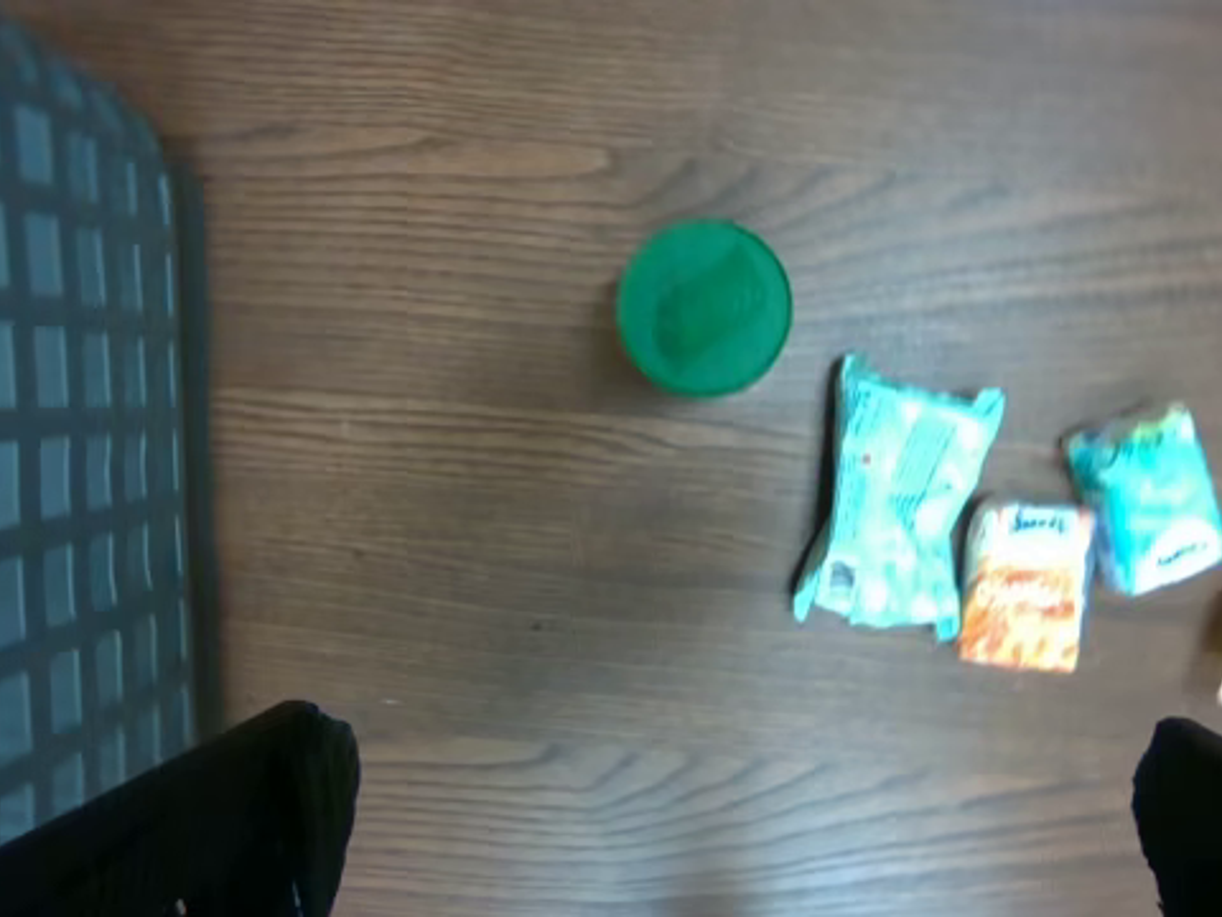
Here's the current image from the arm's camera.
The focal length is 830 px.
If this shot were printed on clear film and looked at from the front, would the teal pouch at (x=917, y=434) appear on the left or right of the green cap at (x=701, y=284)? right
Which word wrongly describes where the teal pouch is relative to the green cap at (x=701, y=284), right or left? left
